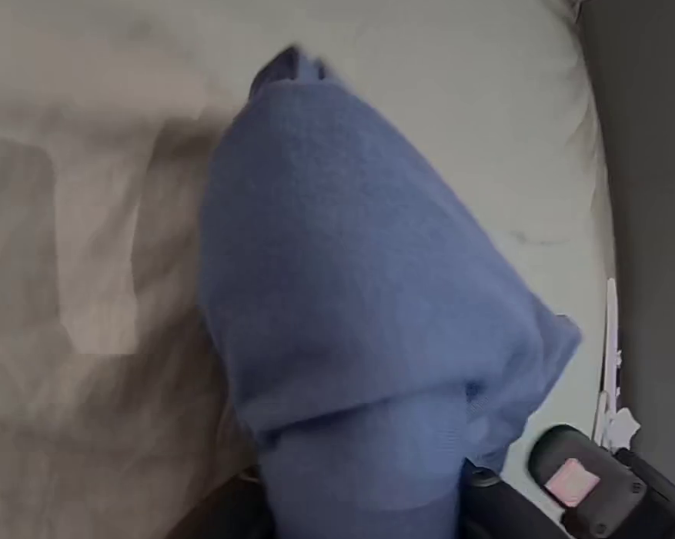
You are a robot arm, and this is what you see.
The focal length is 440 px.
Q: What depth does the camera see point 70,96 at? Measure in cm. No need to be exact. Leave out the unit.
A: 10
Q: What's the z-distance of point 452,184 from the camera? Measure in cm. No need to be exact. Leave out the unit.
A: 26
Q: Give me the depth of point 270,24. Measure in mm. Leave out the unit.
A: 159
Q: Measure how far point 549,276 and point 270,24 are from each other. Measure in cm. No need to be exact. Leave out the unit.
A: 35
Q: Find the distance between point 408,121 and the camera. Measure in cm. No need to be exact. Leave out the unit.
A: 23
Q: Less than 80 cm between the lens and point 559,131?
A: yes
